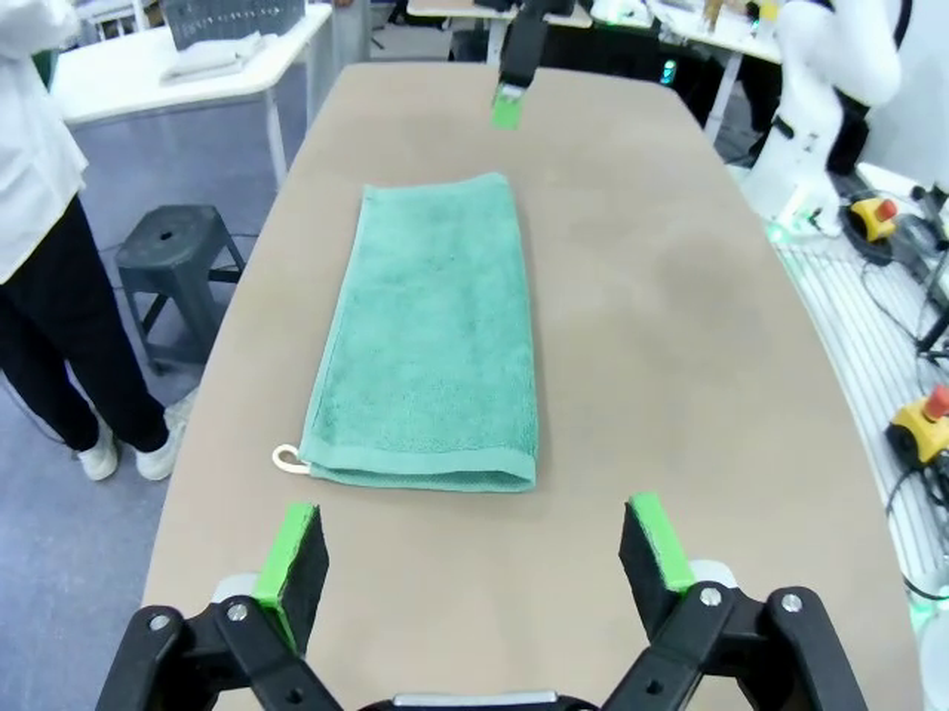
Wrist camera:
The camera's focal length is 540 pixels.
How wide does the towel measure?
It's about 17.2 cm across.
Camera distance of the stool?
Around 120.2 cm.
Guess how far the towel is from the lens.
It's roughly 44.9 cm from the lens.
